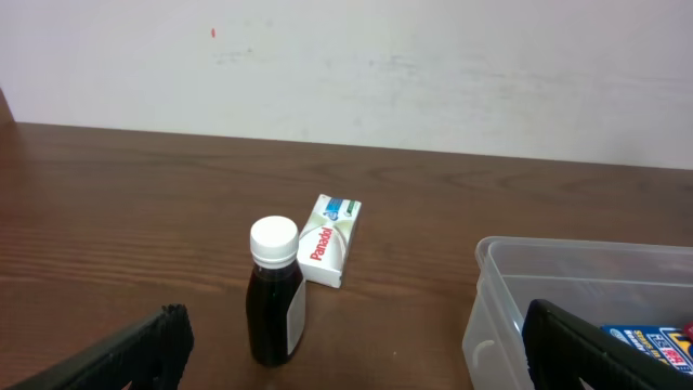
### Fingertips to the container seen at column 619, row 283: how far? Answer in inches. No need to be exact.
About 11 inches

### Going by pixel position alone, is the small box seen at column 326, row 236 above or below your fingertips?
Above

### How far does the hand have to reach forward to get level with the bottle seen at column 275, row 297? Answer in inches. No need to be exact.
About 4 inches

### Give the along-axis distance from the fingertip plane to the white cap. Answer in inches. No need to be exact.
About 5 inches

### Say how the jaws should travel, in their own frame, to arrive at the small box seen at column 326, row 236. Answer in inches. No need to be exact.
Left by 1 inch, down by 5 inches and forward by 9 inches

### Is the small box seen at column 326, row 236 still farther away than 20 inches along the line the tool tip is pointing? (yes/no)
No

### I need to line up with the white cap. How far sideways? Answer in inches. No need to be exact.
Left by 2 inches

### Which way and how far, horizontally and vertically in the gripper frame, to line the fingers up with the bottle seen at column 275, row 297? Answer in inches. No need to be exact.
Left by 2 inches and down by 3 inches

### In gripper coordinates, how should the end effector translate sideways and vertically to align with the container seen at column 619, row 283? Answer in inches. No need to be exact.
Right by 8 inches and down by 4 inches

